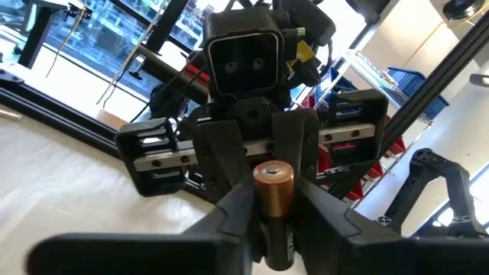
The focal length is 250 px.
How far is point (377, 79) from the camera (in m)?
2.384
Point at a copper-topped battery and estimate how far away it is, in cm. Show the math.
Location: (273, 172)
Edge pixels: (270, 161), (284, 215)
Span in pixels = sqrt((284 - 270)^2 + (215 - 161)^2) = 56 px
Actual span: about 2.0 cm
Distance from the camera = focal length * actual span / span in pixels = 250 * 2.0 / 56 = 8.9 cm
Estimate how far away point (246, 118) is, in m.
0.166
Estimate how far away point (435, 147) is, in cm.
265.4
